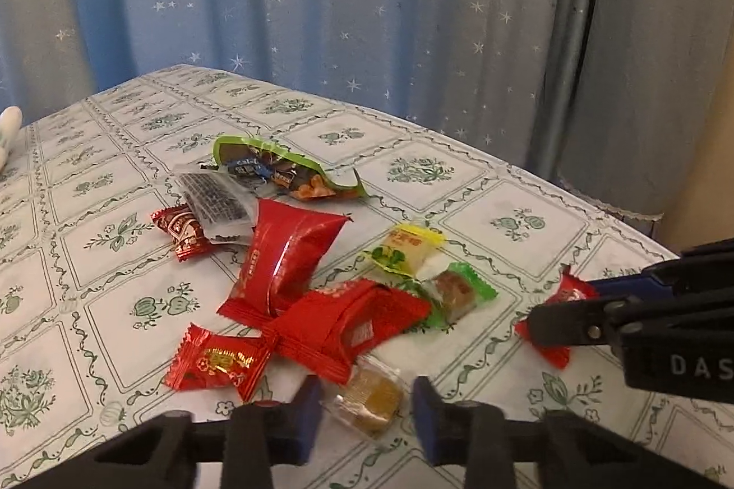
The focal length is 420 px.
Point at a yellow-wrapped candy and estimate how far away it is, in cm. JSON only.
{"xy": [406, 247], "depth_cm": 22.4}
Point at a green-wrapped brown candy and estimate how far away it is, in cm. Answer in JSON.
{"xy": [451, 292], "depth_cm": 19.7}
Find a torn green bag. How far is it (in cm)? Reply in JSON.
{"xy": [291, 169], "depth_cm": 26.3}
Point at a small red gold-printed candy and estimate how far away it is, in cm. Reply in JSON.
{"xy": [218, 365], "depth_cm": 16.2}
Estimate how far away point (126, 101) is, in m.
0.457
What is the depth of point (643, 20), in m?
0.667
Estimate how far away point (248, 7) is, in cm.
65.0
